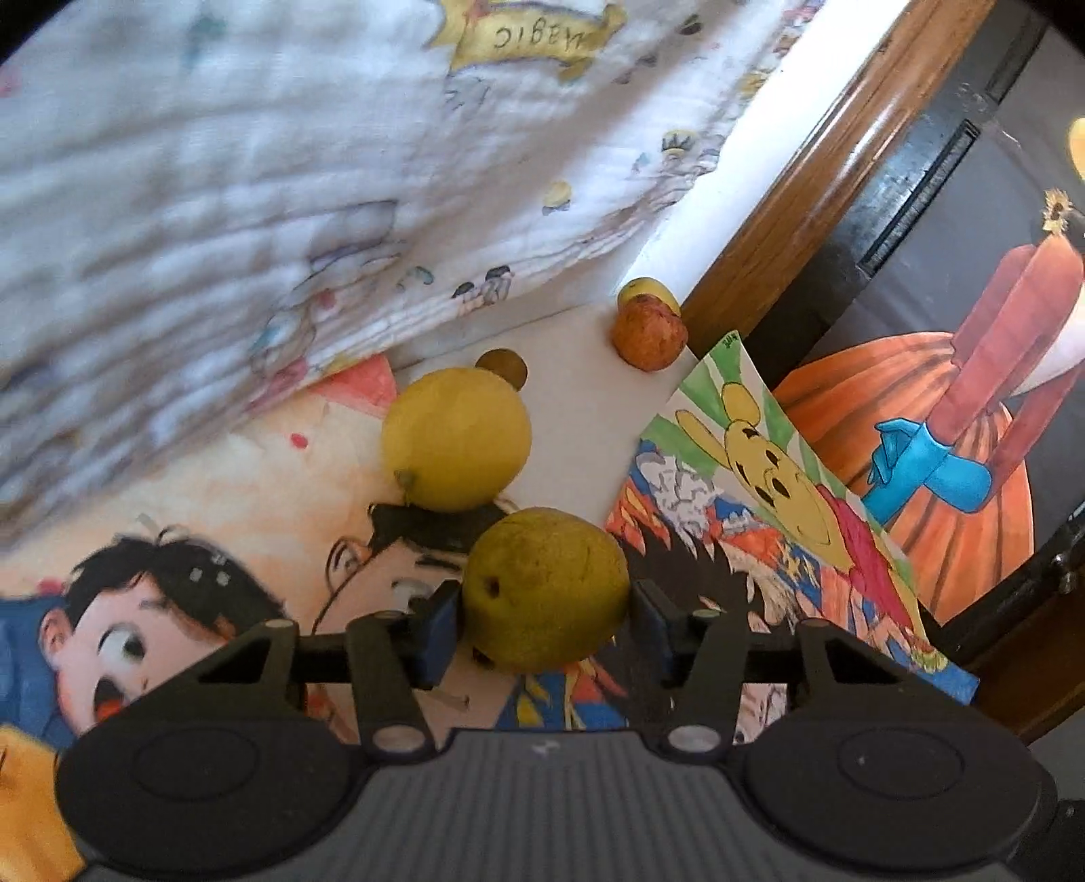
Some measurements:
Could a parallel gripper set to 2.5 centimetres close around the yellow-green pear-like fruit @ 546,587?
No
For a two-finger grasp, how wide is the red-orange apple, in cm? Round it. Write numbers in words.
Six centimetres
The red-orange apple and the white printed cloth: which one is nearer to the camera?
The white printed cloth
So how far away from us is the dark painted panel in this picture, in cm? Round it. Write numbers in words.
Fifty-seven centimetres
